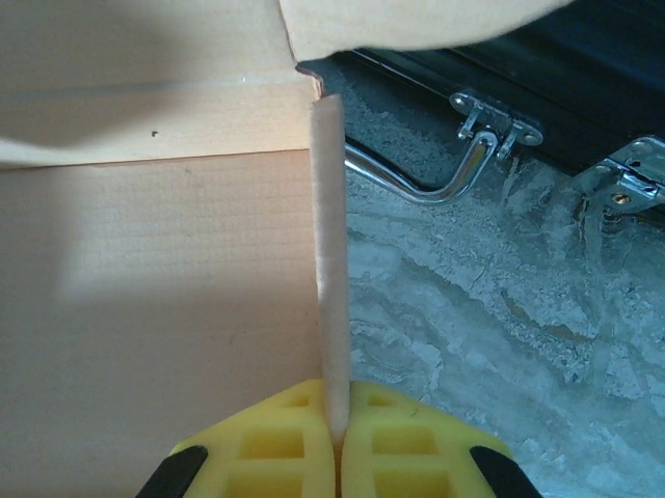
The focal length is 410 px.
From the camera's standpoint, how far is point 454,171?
0.496ft

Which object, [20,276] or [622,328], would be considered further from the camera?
[622,328]

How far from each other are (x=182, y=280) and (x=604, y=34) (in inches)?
5.31

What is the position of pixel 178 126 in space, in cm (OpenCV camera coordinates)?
(-3.9, -3.1, 10.1)

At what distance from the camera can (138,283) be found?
0.11 meters

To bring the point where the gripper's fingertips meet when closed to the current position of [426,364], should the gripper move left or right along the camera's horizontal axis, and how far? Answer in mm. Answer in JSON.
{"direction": "right", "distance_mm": 35}

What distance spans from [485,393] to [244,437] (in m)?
0.12

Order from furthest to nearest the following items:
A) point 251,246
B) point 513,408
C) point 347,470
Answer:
point 513,408 > point 251,246 > point 347,470

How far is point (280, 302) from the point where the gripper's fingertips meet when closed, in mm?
32

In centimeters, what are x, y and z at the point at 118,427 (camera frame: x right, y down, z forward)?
(-6.1, 5.1, 11.4)

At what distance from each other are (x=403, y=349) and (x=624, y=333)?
0.09m

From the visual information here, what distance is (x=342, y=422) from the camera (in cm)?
6.9

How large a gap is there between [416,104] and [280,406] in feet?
0.47

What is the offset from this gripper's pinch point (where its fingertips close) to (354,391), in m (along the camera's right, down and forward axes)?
(0.003, -0.006, -0.011)

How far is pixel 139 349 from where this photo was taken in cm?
11.4

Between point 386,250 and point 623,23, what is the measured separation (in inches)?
4.01

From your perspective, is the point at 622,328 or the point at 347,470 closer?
the point at 347,470

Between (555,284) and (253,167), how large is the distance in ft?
0.42

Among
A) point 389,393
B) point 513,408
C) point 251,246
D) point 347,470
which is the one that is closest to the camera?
point 347,470

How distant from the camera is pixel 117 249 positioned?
114mm

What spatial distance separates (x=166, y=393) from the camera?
0.372ft

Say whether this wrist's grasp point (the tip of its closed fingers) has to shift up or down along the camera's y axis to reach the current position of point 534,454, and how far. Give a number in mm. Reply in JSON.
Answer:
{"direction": "down", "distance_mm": 42}

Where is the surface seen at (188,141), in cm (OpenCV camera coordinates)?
(-3.8, -2.8, 10.6)

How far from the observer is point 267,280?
4.38 inches

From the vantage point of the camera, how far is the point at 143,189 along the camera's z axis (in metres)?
0.11

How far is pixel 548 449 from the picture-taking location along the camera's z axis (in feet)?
0.50

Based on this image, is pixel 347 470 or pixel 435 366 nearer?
pixel 347 470
